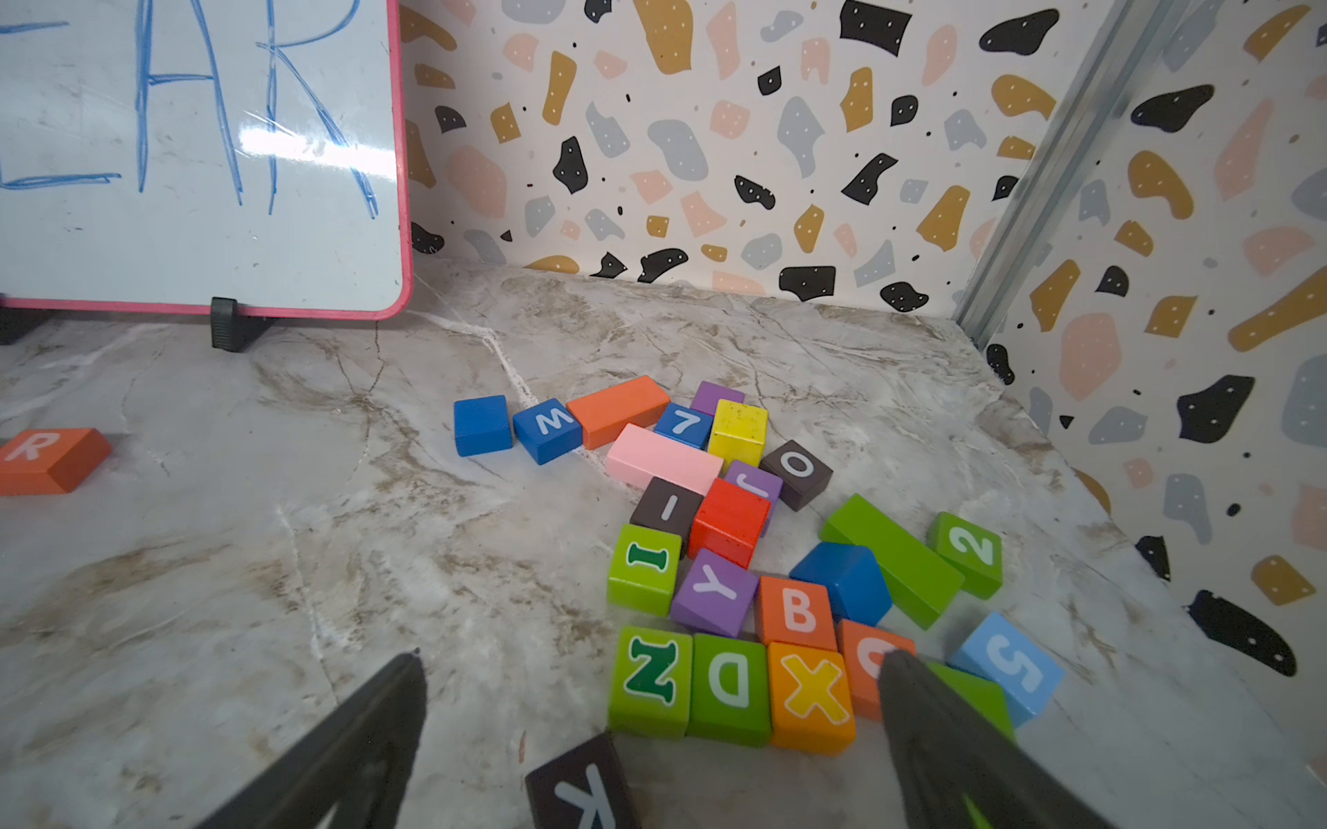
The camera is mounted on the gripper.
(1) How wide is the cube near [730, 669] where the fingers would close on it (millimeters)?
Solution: 29 millimeters
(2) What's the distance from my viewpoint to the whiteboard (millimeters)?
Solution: 292 millimeters
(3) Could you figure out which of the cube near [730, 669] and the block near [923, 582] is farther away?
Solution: The block
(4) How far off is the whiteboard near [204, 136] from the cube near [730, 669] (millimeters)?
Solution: 418 millimeters
